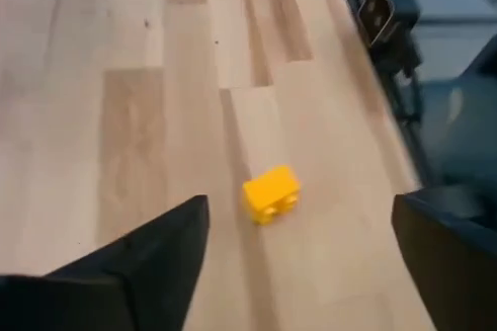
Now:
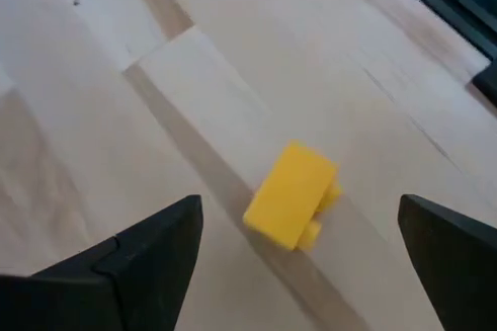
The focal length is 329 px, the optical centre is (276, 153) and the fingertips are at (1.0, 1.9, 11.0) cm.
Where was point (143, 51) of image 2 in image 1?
[236, 84]
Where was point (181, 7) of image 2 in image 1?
[270, 70]
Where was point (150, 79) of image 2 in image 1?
[232, 104]
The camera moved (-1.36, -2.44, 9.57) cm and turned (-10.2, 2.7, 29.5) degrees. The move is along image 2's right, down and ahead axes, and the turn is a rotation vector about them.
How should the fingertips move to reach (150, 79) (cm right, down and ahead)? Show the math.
Match in image 1: (232, 104)
Lens distortion: small
Corrected for the turn = (232, 104) rotated by (10.2, -2.7, -29.5) degrees = (180, 78)
Shift in x = 180 - 150 = 30 px
Pixels from centre = 180 - 276 = -96 px
Depth = (focal length * move right - pixels from centre * move ahead) / shift = (329 * (-1.36) - (-96) * 9.57) / 30 = (-447.44 - (-918.72)) / 30 = 471.28 / 30 = 15.7 cm
Right of the camera = (x - centre x) * depth / focal length = (150 - 276) * 15.7 / 329 = -6.0 cm
Down from the camera = (y - centre y) * depth / focal length = (79 - 153) * 15.7 / 329 = -3.5 cm
Offset = (right, down, depth) - fingertips = (-6.0, -3.5, 15.7) - (1.0, 1.9, 11.0) = (-7.0, -5.4, 4.7) cm
Between the fingers? no
